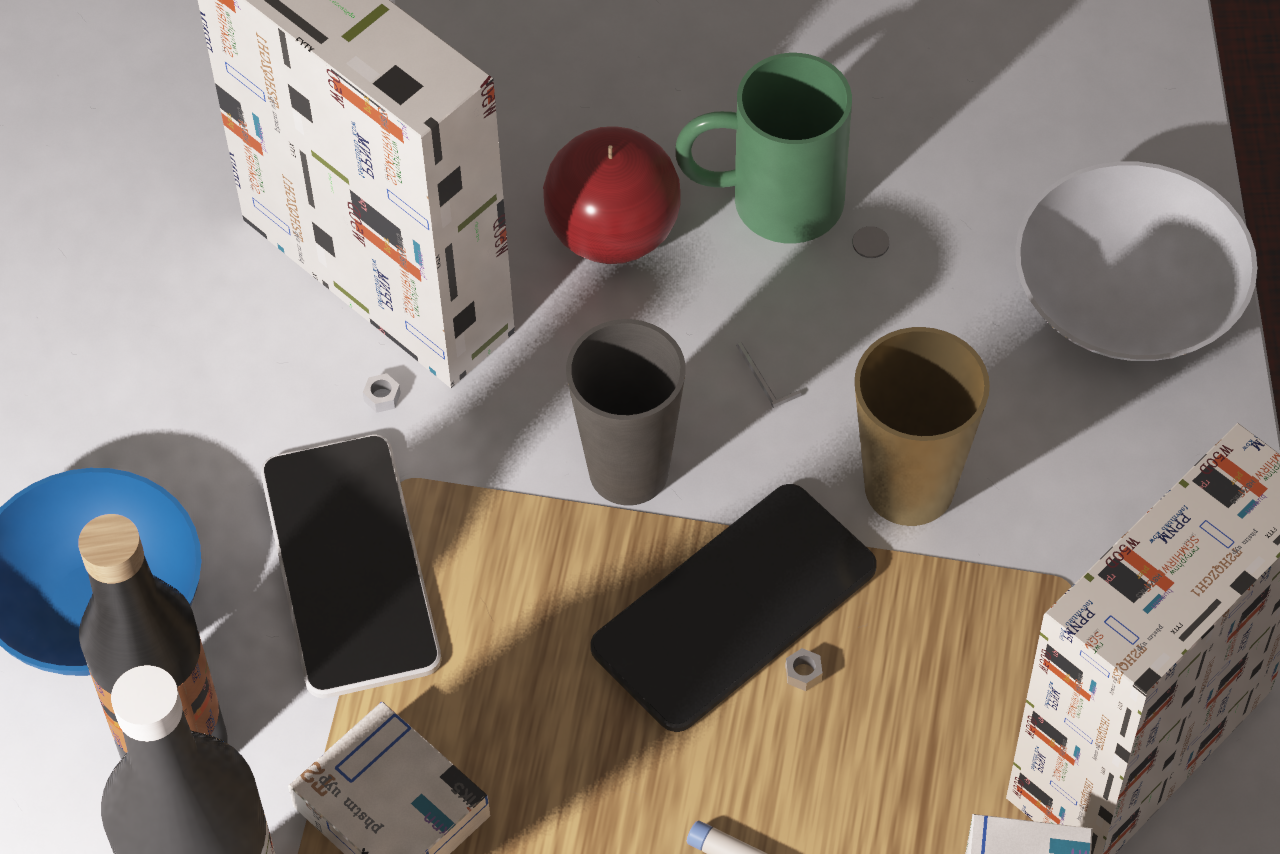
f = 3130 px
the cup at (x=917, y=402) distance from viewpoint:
5.9 ft
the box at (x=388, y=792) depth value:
5.5 ft
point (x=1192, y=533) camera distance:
5.1 ft
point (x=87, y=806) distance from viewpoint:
5.6 ft
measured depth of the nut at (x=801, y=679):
5.7 ft
